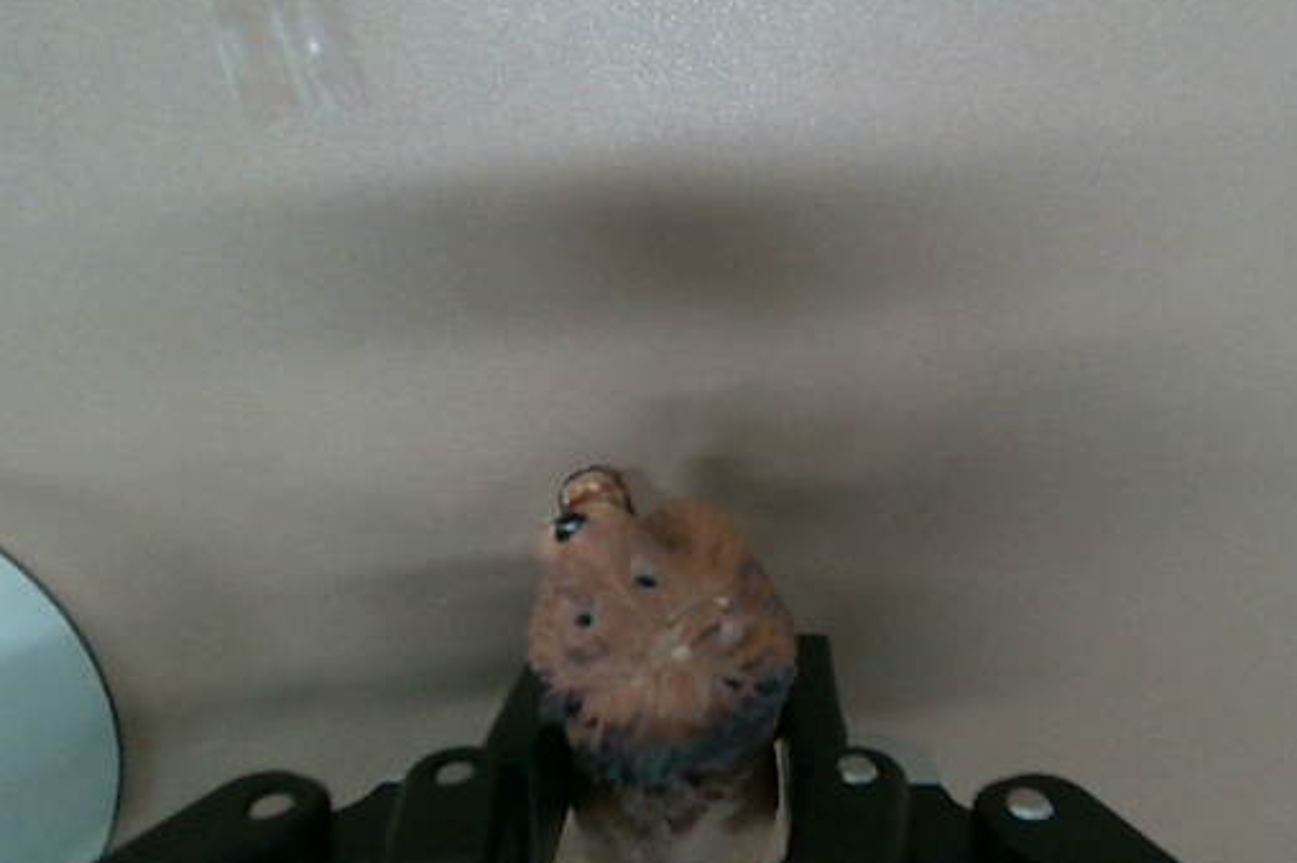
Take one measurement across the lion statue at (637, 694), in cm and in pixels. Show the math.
Real span ≈ 3.2 cm
Edge pixels: (545, 694), (790, 694)
Span in the image = 790 − 545 = 245 px
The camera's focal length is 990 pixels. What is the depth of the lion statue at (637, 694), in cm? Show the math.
Distance = focal length × real span / span in the image = 990 × 3.2 / 245 = 12.9 cm
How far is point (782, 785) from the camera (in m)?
0.14
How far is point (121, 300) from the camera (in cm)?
18.4
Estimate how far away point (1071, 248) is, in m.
0.19
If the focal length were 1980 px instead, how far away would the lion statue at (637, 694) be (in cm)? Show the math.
Distance = focal length × real span / span in the image = 1980 × 3.2 / 245 = 25.9 cm
